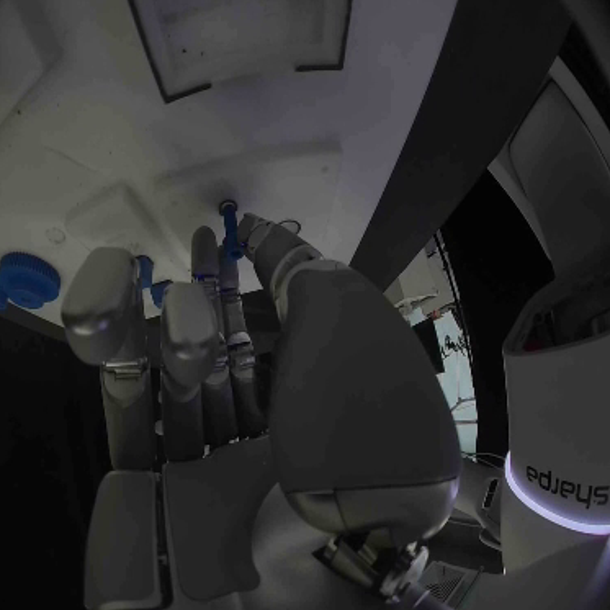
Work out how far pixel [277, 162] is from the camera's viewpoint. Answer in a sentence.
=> I'd estimate 0.11 m.
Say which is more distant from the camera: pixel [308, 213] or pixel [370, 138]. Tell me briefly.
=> Probably pixel [308, 213].
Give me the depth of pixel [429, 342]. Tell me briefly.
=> 1.49 m from the camera.
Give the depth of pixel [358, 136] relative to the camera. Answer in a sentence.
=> Pixel [358, 136] sits about 0.11 m away.
